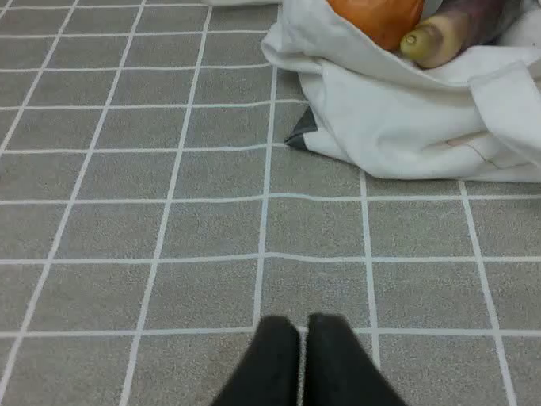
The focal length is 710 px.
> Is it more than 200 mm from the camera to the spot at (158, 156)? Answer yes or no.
yes
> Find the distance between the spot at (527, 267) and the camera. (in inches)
The distance between the lens and the spot at (527, 267) is 12.0 in.
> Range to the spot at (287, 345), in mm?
Looking through the camera, the spot at (287, 345) is about 103 mm away.
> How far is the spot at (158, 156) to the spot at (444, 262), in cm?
Taking depth into account, the spot at (158, 156) and the spot at (444, 262) are 15.7 cm apart.
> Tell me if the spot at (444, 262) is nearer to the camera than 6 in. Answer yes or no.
no
